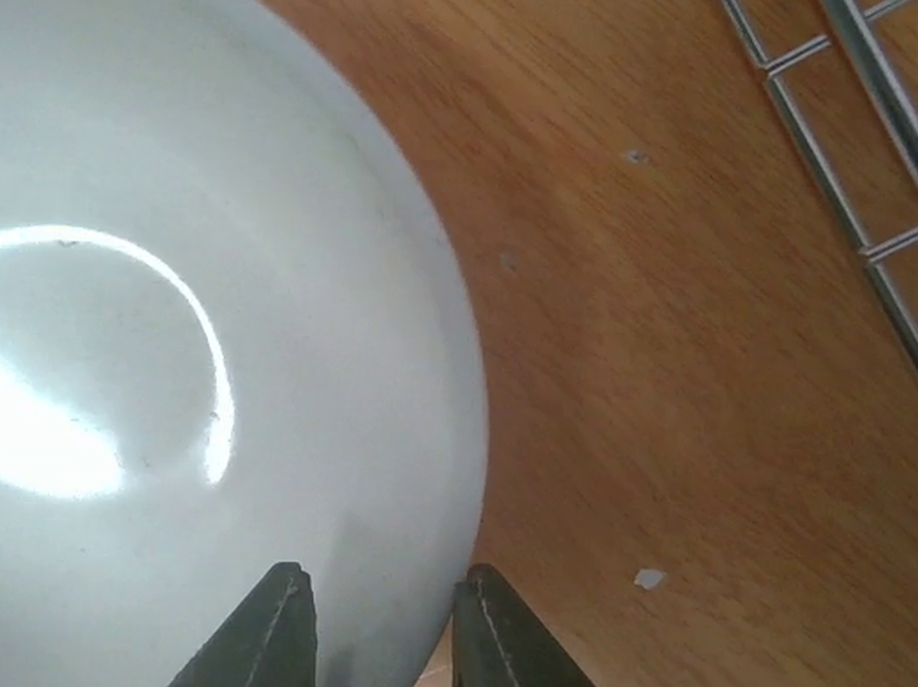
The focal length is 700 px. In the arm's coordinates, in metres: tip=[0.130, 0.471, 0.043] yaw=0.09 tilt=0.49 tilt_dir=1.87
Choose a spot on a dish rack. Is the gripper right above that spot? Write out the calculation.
Dish rack: at (850, 22)
Going straight down, the gripper lands at: (385, 601)
Offset right in the picture ~ 0.078 m
Offset up in the picture ~ 0.093 m
Picture right, in the arm's axes = (cos(yaw), sin(yaw)) = (cos(0.09), sin(0.09)) = (0.996, 0.090)
Picture up, in the arm's axes = (-sin(yaw), cos(yaw)) = (-0.090, 0.996)
Move = offset right * picture right + offset up * picture up = 0.078 * (0.996, 0.090) + 0.093 * (-0.090, 0.996) = (0.069, 0.100) m
New position = tip + move = (0.130, 0.471) + (0.069, 0.100) = (0.199, 0.571) m
Distance to move = sqrt(0.069**2 + 0.100**2) = 0.121 m
Lined up (within 0.02 m)? 0.121 >= 0.02, so no
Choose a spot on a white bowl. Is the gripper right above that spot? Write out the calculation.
White bowl: at (148, 356)
Going straight down, the gripper lands at: (385, 601)
Offset right in the picture ~ -0.047 m
Offset up in the picture ~ 0.034 m
Picture right, in the arm's axes = (cos(yaw), sin(yaw)) = (cos(0.09), sin(0.09)) = (0.996, 0.090)
Picture up, in the arm's axes = (-sin(yaw), cos(yaw)) = (-0.090, 0.996)
Move = offset right * picture right + offset up * picture up = -0.047 * (0.996, 0.090) + 0.034 * (-0.090, 0.996) = (-0.050, 0.030) m
New position = tip + move = (0.130, 0.471) + (-0.050, 0.030) = (0.080, 0.501) m
Distance to move = sqrt((-0.050)**2 + 0.030**2) = 0.058 m
Lined up (within 0.02 m)? 0.058 >= 0.02, so no
